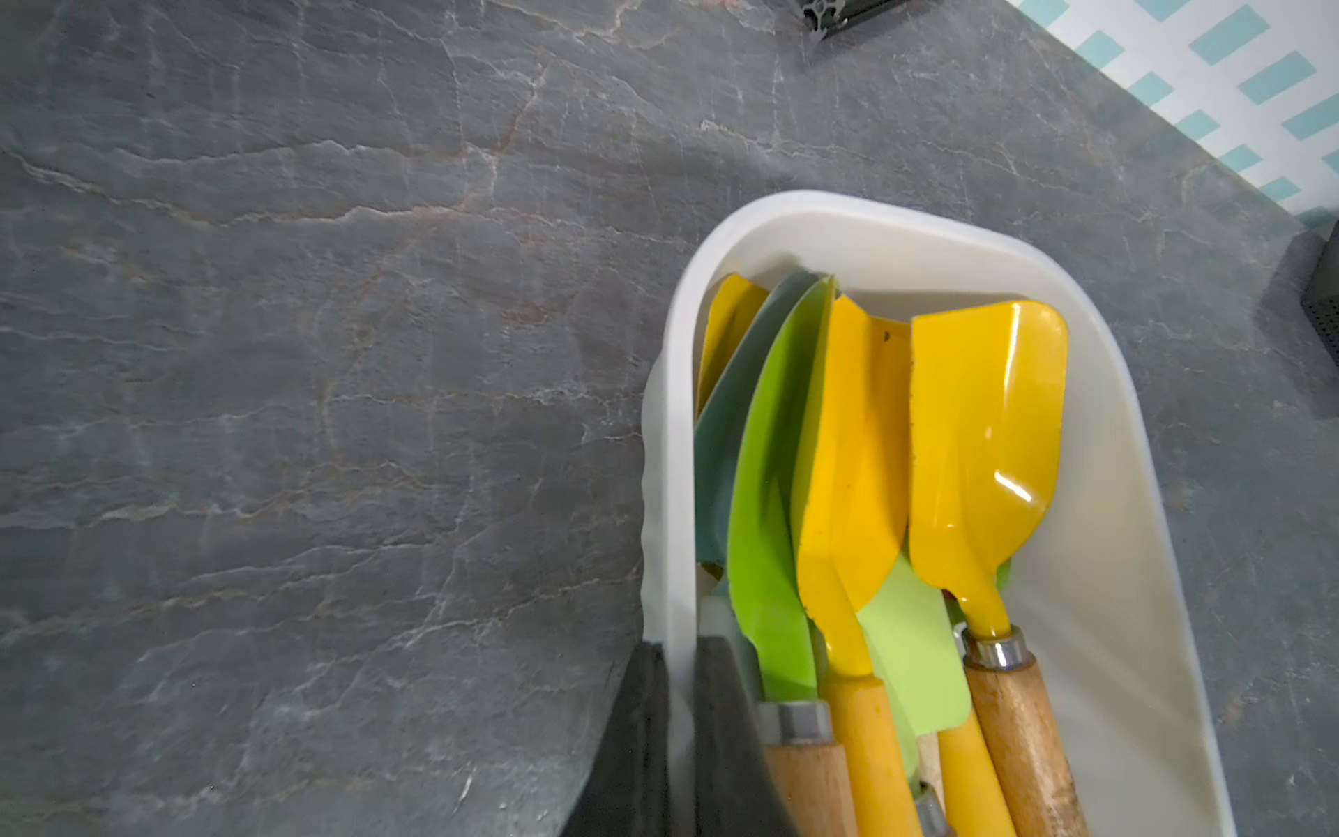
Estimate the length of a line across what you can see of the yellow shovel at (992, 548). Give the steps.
True span ~ 15.0 cm
Edge pixels: (983, 307), (1003, 795)
Span in pixels = sqrt((1003 - 983)**2 + (795 - 307)**2) = 488 px
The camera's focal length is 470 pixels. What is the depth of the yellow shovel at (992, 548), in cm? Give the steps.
Distance from the camera = focal length * true span / span in pixels = 470 * 15.0 / 488 = 14.4 cm
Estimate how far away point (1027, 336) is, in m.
0.158
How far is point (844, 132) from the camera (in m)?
0.231
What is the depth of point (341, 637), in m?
0.125
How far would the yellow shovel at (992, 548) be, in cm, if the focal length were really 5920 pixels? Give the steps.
Distance from the camera = focal length * true span / span in pixels = 5920 * 15.0 / 488 = 182.0 cm
